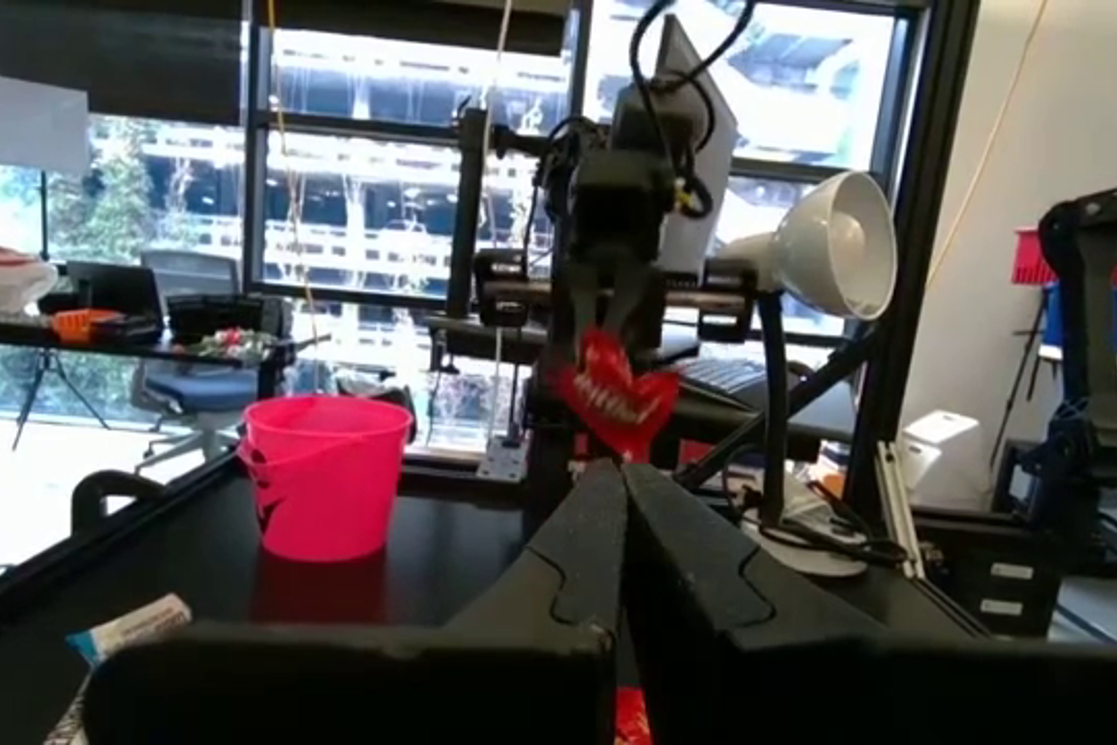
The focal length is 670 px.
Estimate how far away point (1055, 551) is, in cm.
74.7
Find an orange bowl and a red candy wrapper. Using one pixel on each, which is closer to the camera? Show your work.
Orange bowl: pixel (71, 323), depth ≈ 192.6 cm
Red candy wrapper: pixel (619, 402), depth ≈ 37.2 cm
Depths: 37.2 < 192.6
Answer: red candy wrapper
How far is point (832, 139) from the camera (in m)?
3.31
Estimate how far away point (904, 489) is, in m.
0.71
